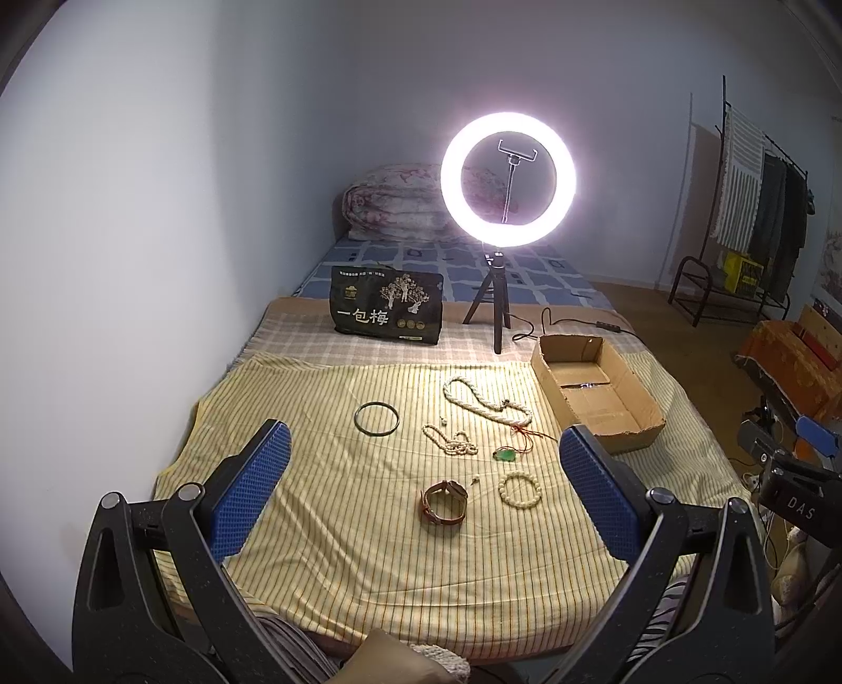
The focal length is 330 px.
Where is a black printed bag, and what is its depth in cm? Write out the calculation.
Location: (387, 311)
Edge pixels: (329, 296), (442, 309)
Span in pixels = √((442 − 329)² + (309 − 296)²) = 114 px
Real span ≈ 24.0 cm
Distance = focal length × real span / span in pixels = 330 × 24.0 / 114 = 69.5 cm
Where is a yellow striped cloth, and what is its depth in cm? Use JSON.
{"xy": [327, 500], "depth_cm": 36.5}
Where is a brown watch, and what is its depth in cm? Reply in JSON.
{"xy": [443, 503], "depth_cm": 37.6}
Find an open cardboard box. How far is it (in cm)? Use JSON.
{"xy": [598, 392], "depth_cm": 54.8}
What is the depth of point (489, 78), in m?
1.357
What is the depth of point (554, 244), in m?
1.912
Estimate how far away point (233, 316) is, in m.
0.597
